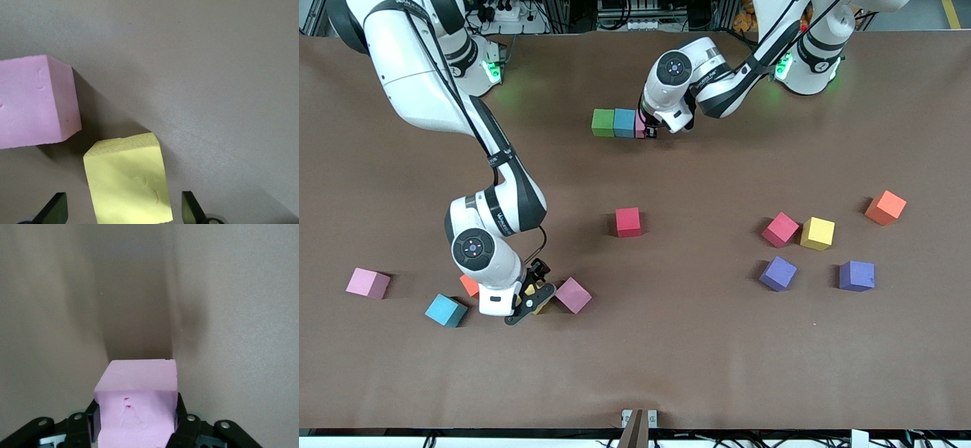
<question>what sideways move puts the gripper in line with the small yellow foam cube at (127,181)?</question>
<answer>Right: 3 millimetres.</answer>
